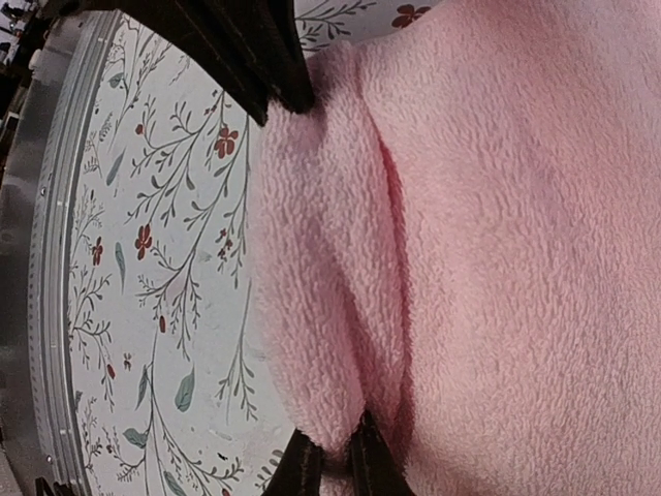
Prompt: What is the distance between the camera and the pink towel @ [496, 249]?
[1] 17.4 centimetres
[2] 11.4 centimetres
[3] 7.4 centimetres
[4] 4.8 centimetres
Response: [3]

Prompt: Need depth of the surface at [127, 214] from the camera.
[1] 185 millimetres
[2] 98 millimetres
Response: [1]

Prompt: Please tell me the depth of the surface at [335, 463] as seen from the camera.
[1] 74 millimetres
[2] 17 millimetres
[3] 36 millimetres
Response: [1]

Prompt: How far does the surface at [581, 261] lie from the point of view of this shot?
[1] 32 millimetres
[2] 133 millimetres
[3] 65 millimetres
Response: [3]

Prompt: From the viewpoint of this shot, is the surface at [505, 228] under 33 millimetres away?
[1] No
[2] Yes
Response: [1]

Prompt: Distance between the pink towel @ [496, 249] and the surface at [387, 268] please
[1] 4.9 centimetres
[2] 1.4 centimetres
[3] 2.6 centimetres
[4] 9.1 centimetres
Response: [3]

